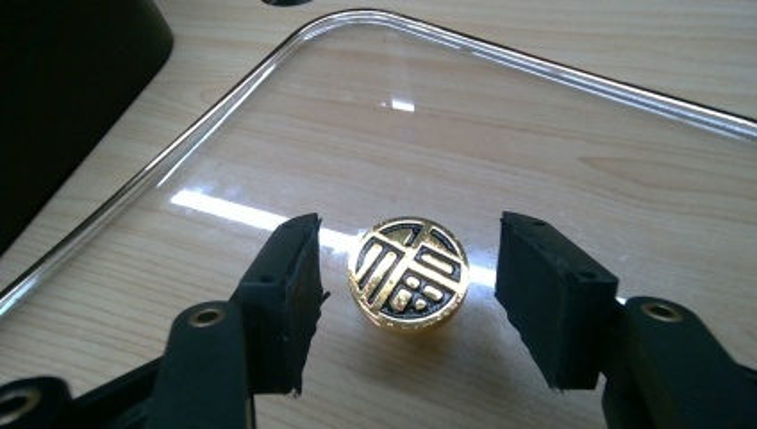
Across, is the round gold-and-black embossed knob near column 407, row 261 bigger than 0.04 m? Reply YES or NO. NO
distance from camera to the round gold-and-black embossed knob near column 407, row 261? Roughly 0.089 m.
